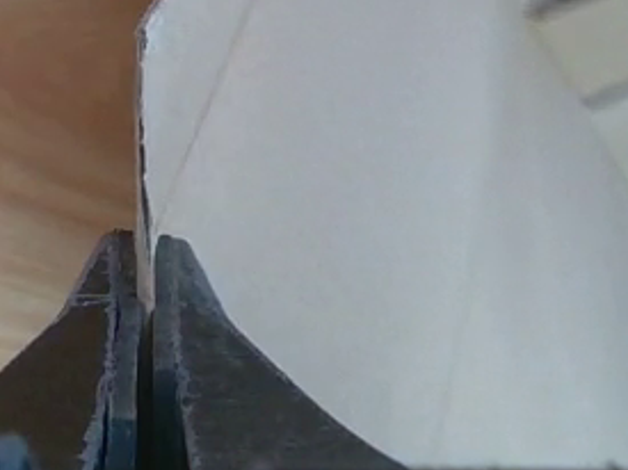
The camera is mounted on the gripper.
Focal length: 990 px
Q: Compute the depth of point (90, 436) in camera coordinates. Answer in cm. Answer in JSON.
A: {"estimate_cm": 7.5}
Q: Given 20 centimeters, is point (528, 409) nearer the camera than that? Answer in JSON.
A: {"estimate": false}
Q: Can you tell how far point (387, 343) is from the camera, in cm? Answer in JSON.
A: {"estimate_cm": 34.6}
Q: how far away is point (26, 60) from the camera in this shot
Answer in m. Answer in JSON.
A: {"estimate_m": 0.291}
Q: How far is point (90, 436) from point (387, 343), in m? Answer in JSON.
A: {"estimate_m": 0.275}
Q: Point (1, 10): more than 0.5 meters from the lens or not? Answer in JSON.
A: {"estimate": false}
